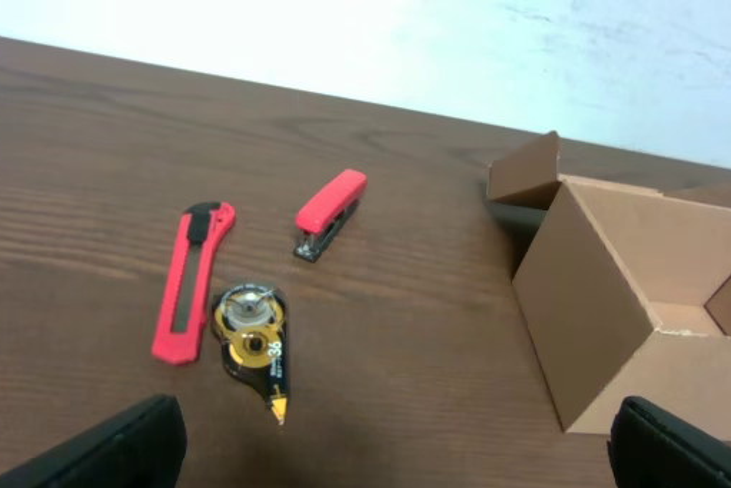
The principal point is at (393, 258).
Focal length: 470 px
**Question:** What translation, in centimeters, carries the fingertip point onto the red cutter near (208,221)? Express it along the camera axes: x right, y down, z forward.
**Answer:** (-13.6, -6.2, 24.7)

